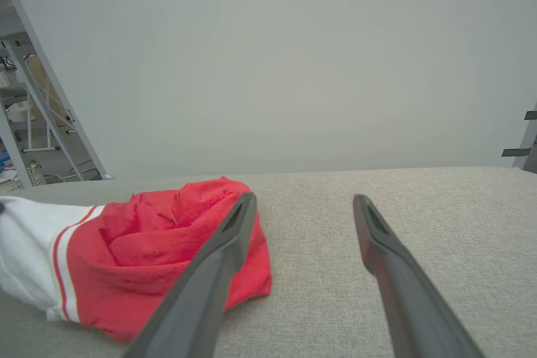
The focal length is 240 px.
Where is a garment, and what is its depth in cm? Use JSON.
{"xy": [90, 262], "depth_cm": 16.7}
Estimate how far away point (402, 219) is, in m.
0.29
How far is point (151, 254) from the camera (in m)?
0.19
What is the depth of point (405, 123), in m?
0.58
